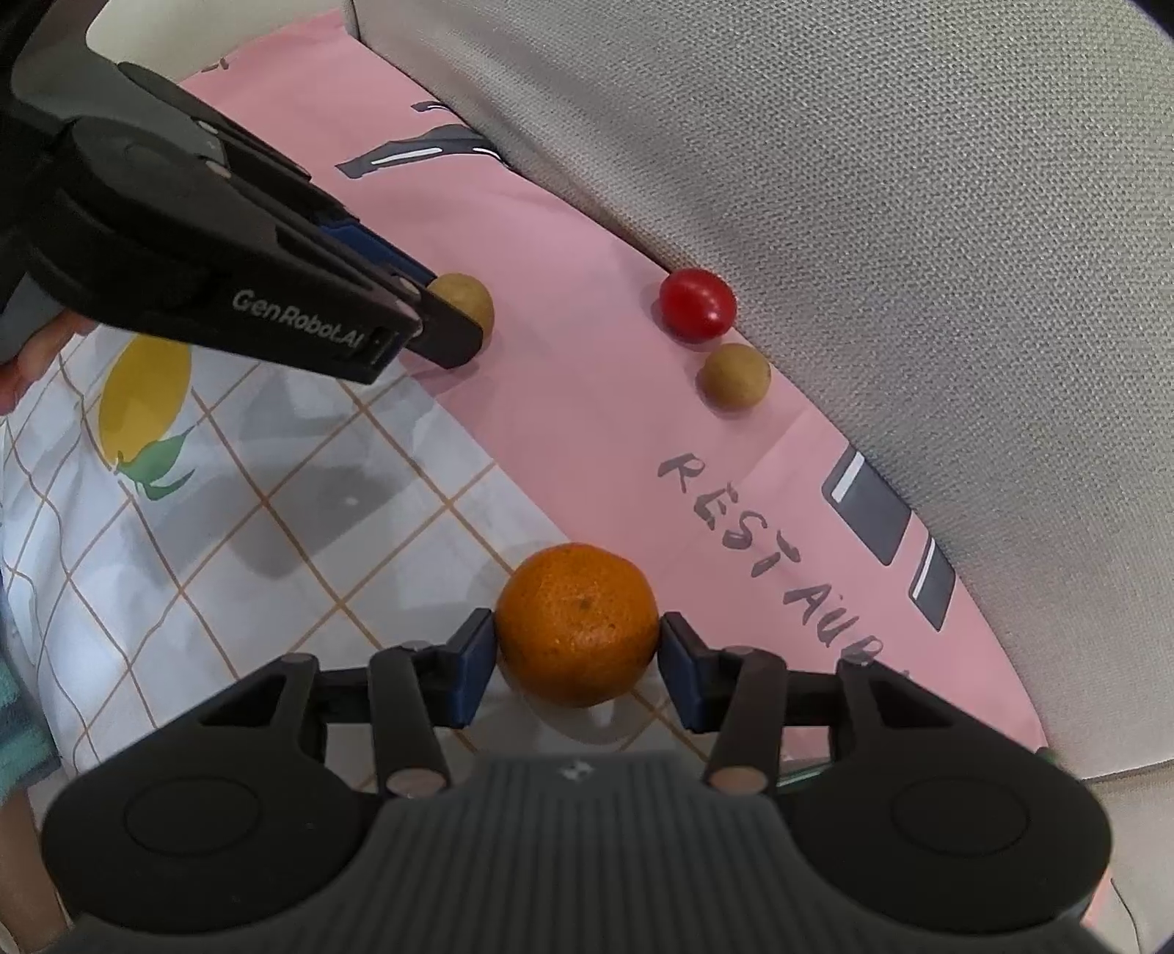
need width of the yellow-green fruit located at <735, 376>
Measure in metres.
I'd put it at 0.03 m.

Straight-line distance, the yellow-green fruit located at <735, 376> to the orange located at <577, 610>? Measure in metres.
Best guess: 0.12 m.

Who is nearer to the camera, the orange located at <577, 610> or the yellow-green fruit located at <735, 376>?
Should be the orange.

